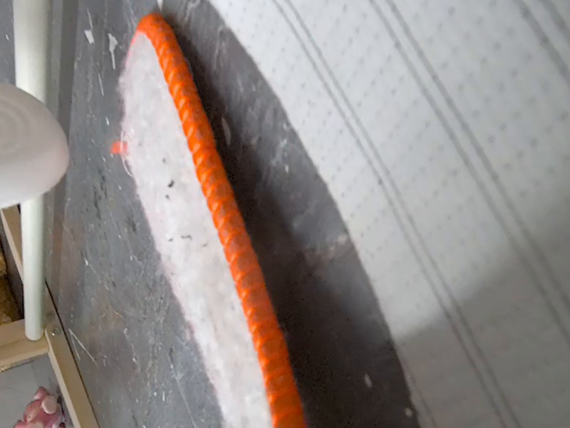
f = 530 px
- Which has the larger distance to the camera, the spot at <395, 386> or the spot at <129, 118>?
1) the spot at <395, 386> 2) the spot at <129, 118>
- 2)
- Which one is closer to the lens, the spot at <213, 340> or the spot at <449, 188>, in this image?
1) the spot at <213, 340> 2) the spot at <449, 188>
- 2)
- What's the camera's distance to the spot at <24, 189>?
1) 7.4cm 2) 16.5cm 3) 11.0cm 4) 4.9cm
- 2)
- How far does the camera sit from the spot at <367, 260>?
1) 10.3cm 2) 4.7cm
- 1)
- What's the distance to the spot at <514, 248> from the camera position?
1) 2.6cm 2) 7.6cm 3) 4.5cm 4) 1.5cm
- 2)
